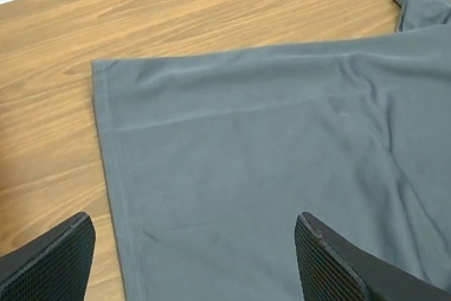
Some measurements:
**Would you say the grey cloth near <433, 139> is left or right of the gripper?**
Going by the photo, right.

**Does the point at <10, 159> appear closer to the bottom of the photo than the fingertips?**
No.

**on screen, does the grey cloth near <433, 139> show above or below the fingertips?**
In the shot, the grey cloth near <433, 139> is above the fingertips.

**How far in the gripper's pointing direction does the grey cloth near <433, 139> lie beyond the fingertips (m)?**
Around 0.23m to go.

